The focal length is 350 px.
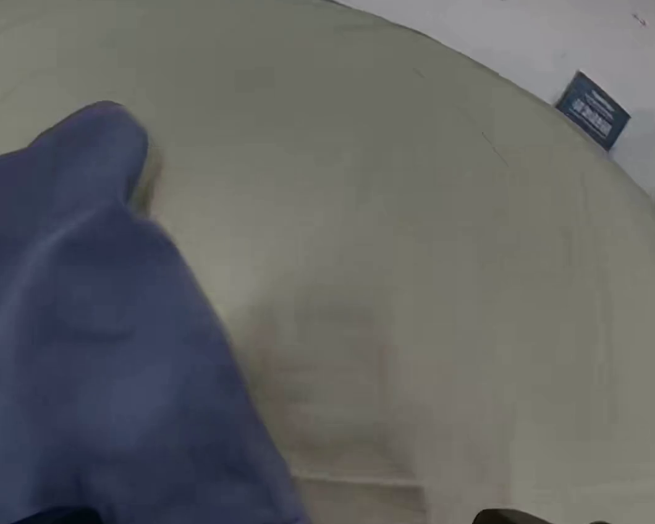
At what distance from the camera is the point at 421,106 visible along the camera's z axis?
0.280m

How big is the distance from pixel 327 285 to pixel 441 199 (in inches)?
3.92

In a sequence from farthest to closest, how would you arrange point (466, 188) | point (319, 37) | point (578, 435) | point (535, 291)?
point (319, 37) > point (466, 188) > point (535, 291) > point (578, 435)

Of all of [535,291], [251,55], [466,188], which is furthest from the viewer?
[251,55]

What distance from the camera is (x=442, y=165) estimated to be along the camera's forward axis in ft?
0.720

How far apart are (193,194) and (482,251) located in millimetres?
142

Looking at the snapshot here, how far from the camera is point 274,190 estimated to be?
0.153 meters

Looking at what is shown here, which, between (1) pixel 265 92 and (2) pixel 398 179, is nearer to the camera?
(2) pixel 398 179

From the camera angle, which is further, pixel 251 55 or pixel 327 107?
pixel 251 55

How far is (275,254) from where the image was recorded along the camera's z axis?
0.131m

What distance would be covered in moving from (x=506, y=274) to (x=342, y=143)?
0.113 metres

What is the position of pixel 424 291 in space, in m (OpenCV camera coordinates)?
(0.041, 0.011, 0.144)

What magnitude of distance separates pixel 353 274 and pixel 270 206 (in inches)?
1.76

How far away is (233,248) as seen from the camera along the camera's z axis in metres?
0.127

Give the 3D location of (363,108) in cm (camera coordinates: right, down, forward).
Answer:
(2.6, -10.9, 23.8)

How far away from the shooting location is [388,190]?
0.590 ft

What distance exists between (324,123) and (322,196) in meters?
0.070

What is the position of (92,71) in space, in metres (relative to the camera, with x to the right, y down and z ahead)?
(-0.156, -0.146, 0.193)

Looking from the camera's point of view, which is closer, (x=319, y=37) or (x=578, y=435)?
(x=578, y=435)

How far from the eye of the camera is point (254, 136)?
177 millimetres

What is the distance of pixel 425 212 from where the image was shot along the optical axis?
178mm

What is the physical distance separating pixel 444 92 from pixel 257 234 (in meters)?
0.307

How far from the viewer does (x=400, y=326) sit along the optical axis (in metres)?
0.130
